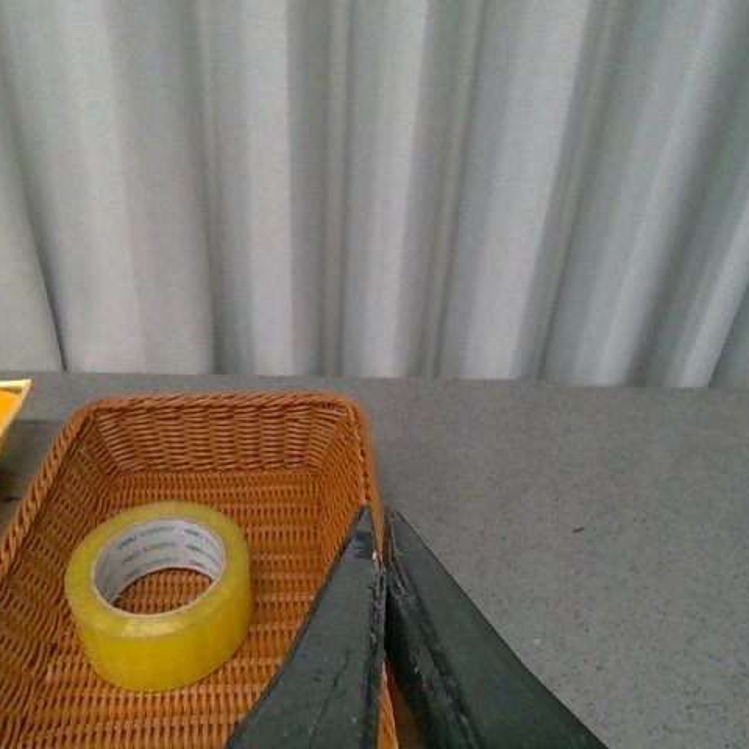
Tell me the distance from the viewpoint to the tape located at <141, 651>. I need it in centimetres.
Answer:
Roughly 33.9 centimetres
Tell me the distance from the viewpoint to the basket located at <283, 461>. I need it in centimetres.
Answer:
Roughly 54.0 centimetres
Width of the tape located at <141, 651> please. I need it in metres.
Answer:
Roughly 0.100 metres
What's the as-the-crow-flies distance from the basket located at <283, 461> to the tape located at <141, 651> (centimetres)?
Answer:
Roughly 22.7 centimetres
